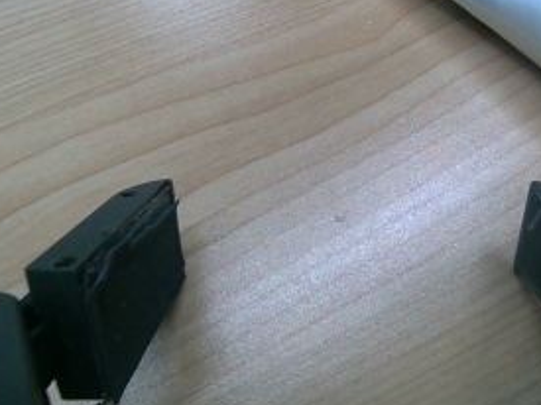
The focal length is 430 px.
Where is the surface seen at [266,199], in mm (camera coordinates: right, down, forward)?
(-1, -1, 113)

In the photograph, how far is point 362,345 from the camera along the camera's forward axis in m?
0.095

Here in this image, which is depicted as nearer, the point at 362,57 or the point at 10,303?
the point at 10,303

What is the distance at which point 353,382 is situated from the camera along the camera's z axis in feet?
0.302

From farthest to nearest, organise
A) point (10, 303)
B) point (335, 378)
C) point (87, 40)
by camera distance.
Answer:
point (87, 40), point (335, 378), point (10, 303)

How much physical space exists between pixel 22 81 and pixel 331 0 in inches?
3.90

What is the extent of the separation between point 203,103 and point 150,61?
0.024 m

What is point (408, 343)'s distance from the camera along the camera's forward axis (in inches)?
3.70

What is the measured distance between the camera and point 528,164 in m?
0.110

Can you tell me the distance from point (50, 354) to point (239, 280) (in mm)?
46

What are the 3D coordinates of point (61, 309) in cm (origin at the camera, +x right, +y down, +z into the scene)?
(-3.0, 1.5, 6.5)

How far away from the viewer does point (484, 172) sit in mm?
111

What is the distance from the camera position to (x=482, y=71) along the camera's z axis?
12.5 centimetres

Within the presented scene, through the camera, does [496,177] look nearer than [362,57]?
Yes

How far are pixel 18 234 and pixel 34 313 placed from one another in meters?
0.057

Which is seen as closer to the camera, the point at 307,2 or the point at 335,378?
the point at 335,378

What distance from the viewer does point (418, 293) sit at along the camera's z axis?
3.88 inches

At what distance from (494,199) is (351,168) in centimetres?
3.9

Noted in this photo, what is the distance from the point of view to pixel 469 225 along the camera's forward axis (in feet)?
0.343

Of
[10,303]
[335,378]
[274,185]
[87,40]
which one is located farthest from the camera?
[87,40]

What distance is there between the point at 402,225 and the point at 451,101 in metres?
0.043

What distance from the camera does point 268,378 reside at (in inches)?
3.71

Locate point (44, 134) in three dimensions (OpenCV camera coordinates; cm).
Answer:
(-6.3, -1.9, 12.8)
